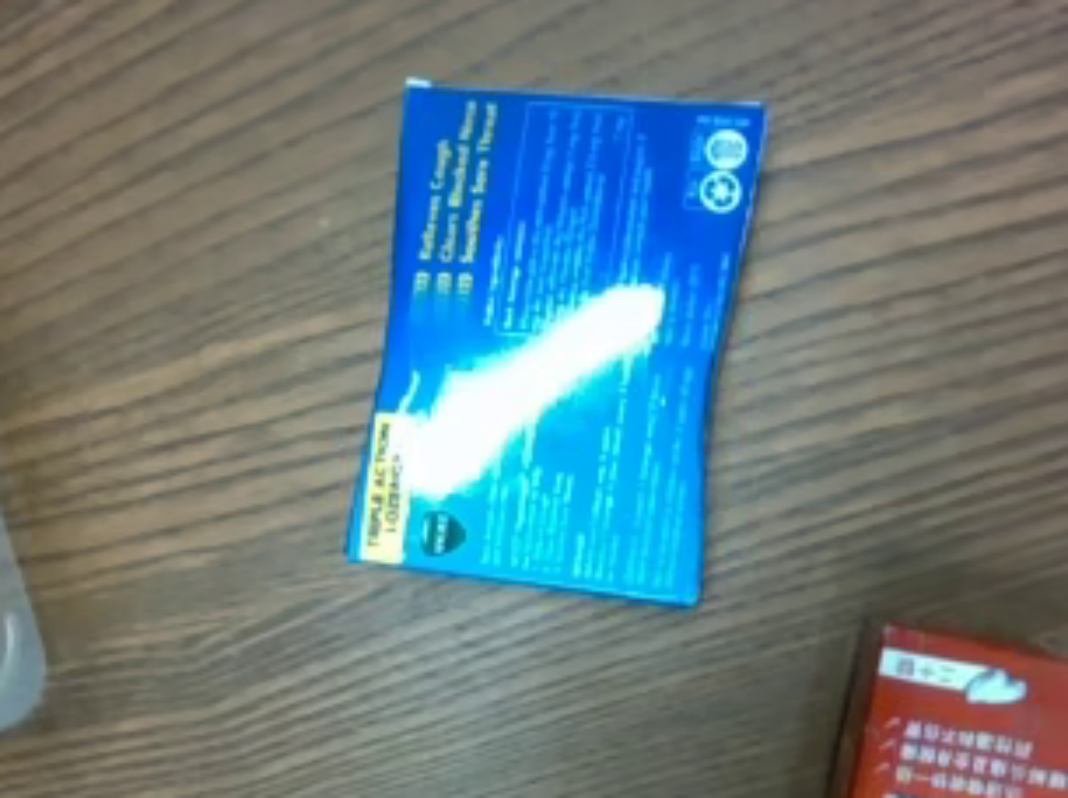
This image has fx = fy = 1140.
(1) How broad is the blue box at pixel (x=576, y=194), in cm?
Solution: About 7.4 centimeters.
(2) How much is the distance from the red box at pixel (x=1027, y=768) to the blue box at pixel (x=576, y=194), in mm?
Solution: About 157 millimeters.
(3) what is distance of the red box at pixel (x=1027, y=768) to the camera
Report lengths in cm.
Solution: About 23.6 centimeters.
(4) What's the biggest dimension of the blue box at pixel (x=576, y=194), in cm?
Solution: About 11.0 centimeters.
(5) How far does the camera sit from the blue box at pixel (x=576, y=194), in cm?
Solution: About 25.3 centimeters.
